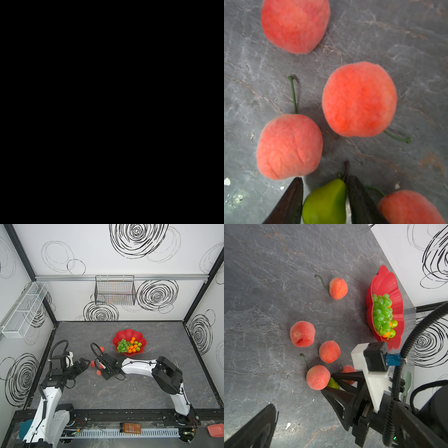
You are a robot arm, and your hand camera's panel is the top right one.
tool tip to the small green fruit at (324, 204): 1.7 centimeters.
